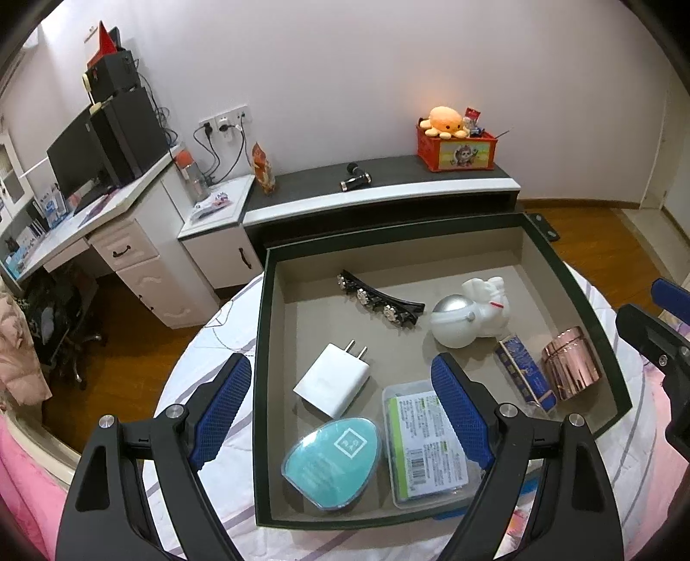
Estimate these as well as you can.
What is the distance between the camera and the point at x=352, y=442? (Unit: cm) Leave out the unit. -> 15
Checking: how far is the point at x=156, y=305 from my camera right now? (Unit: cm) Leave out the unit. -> 102
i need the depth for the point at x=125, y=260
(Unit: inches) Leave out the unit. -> 31
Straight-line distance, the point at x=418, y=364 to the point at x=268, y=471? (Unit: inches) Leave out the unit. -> 6
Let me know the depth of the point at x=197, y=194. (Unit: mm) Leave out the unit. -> 1060
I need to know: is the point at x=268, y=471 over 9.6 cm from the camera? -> Yes
